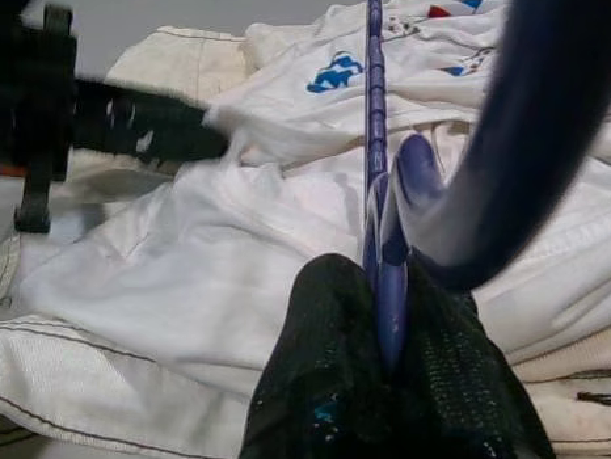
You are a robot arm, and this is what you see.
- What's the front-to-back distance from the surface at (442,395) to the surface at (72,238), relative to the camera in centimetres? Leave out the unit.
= 19.8
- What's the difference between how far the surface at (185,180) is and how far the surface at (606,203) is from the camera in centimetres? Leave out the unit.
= 4.8
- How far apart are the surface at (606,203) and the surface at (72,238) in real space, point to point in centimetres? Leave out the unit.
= 23.2
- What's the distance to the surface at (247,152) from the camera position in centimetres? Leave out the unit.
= 24.8
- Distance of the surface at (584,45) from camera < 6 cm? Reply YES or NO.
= YES
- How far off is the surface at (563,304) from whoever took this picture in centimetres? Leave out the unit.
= 15.3
